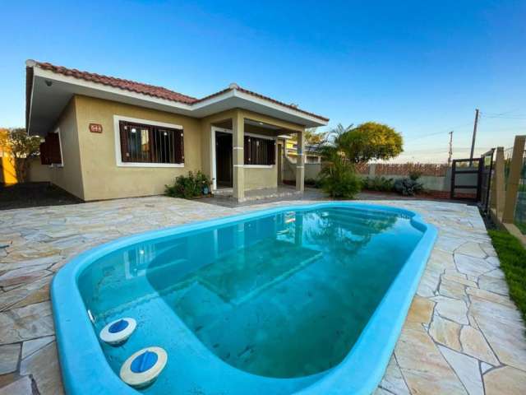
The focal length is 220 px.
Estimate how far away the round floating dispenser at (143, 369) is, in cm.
146.6
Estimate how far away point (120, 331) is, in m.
1.807
